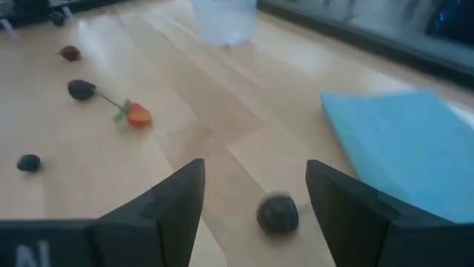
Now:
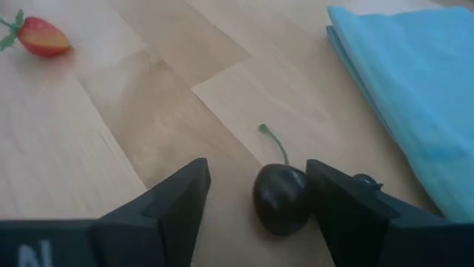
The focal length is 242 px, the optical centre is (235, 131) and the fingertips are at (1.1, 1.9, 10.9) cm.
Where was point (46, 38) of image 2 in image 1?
[140, 115]
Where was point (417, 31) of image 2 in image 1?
[387, 109]
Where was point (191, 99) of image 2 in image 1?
[226, 153]
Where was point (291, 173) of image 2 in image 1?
[287, 201]
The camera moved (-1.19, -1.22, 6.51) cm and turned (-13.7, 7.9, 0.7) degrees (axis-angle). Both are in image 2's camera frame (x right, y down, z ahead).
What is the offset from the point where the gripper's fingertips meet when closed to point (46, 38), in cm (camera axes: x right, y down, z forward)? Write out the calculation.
In image 1: (140, 115)
Lens distortion: small
With the camera's turn undone = (140, 115) rotated by (13.7, -7.9, -0.7) degrees = (93, 53)
Parallax in x = 93 − 46 = 47 px
Pixels from centre = 93 − 235 = -142 px
Depth = (focal length × move right − pixels from centre × move ahead) ÷ parallax = (242 × (-1.19) − (-142) × 6.51) ÷ 47 = (-287.98 − (-924.42)) ÷ 47 = 636.44 ÷ 47 = 13.5 cm
Right of the camera ≈ -10.7 cm
Down from the camera ≈ -5.3 cm
Offset = (right, down, depth) − fingertips = (-10.7, -5.3, 13.5) − (1.1, 1.9, 10.9) = (-11.8, -7.2, 2.6) cm
Between the fingers? no
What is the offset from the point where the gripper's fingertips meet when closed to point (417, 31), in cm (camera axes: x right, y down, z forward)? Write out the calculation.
In image 1: (387, 109)
Lens distortion: small
With the camera's turn undone = (387, 109) rotated by (13.7, -7.9, -0.7) degrees = (349, 50)
Parallax in x = 349 − 417 = -68 px
Pixels from centre = 349 − 235 = 114 px
Depth = (focal length × move right − pixels from centre × move ahead) ÷ parallax = (242 × (-1.19) − 114 × 6.51) ÷ (-68) = (-287.98 − 742.14) ÷ (-68) = -1030.12 ÷ (-68) = 15.1 cm
Right of the camera ≈ 11.5 cm
Down from the camera ≈ -6.3 cm
Offset = (right, down, depth) − fingertips = (11.5, -6.3, 15.1) − (1.1, 1.9, 10.9) = (10.4, -8.2, 4.2) cm
Between the fingers? no
